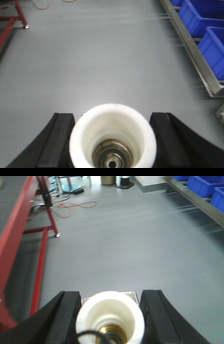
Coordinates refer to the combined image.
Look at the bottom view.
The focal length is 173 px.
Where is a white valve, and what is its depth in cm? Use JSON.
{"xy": [105, 305], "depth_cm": 12.6}
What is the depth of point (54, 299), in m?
0.115
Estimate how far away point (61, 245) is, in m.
1.852
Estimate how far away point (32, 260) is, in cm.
170.2
